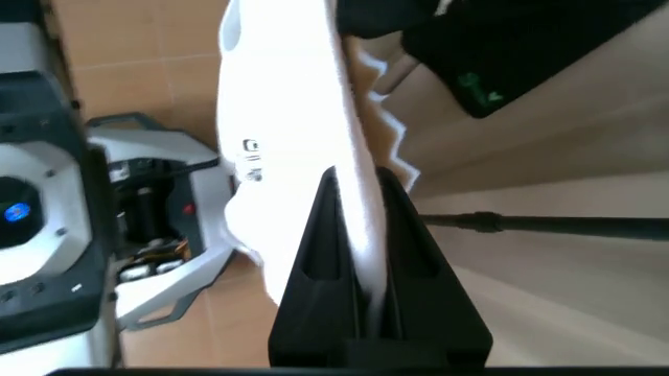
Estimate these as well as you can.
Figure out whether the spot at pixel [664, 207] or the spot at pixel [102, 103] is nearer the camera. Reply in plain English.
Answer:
Between the spot at pixel [664, 207] and the spot at pixel [102, 103], the nearer to the camera turns out to be the spot at pixel [664, 207].
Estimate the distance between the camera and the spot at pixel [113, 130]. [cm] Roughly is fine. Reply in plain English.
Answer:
The photo places the spot at pixel [113, 130] at a depth of 88 cm.
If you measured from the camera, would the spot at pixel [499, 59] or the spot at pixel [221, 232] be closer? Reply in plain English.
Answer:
The nearer to the camera, of the spot at pixel [499, 59] and the spot at pixel [221, 232], is the spot at pixel [499, 59].
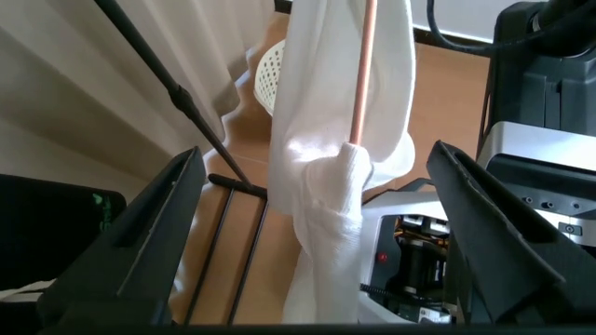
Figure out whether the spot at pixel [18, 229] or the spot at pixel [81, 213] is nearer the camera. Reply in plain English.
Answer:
Between the spot at pixel [18, 229] and the spot at pixel [81, 213], the nearer to the camera turns out to be the spot at pixel [18, 229].
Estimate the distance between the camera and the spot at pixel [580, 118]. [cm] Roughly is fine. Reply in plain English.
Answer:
The photo places the spot at pixel [580, 118] at a depth of 41 cm.
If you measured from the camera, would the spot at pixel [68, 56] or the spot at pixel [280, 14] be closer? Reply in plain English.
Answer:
The nearer to the camera, of the spot at pixel [68, 56] and the spot at pixel [280, 14], is the spot at pixel [68, 56].
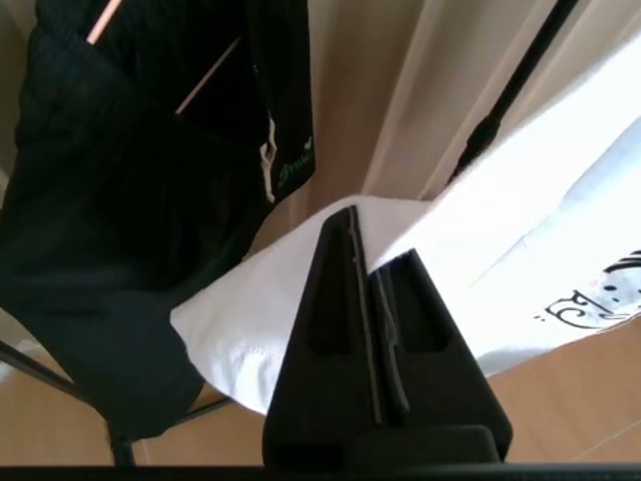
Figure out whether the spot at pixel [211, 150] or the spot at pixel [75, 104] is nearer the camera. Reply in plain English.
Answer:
Between the spot at pixel [211, 150] and the spot at pixel [75, 104], the nearer to the camera turns out to be the spot at pixel [75, 104].
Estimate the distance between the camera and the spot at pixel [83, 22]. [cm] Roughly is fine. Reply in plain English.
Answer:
The photo places the spot at pixel [83, 22] at a depth of 25 cm.
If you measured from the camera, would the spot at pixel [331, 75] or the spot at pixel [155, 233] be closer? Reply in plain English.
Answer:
The nearer to the camera, of the spot at pixel [331, 75] and the spot at pixel [155, 233], is the spot at pixel [155, 233].
